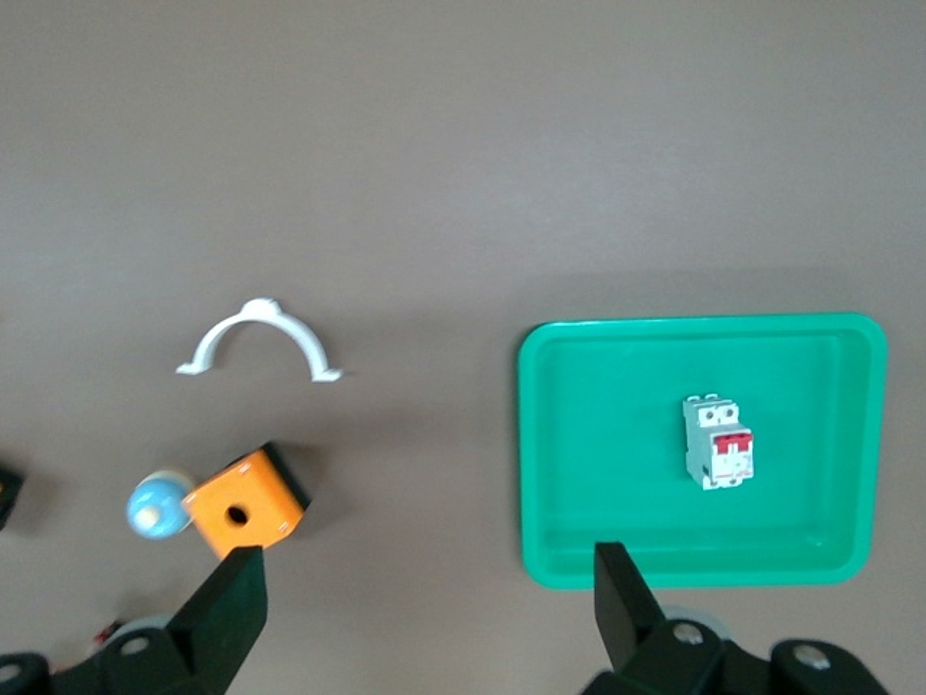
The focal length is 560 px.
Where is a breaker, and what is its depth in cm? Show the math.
Position in the image: (718, 456)
Opposite edges: (688, 443), (753, 439)
Apparent size = √((753 - 688)² + (443 - 439)²) = 65 px
Actual size ≈ 5.9 cm
Distance from the camera = focal length × actual size / apparent size = 560 × 5.9 / 65 = 50.8 cm
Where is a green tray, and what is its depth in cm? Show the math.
Position in the image: (602, 384)
Opposite edges: (521, 457), (878, 447)
Apparent size = √((878 - 521)² + (457 - 447)²) = 357 px
Actual size ≈ 33.1 cm
Distance from the camera = focal length × actual size / apparent size = 560 × 33.1 / 357 = 51.9 cm
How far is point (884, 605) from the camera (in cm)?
56.9
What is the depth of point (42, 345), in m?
0.548
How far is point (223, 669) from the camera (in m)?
0.124
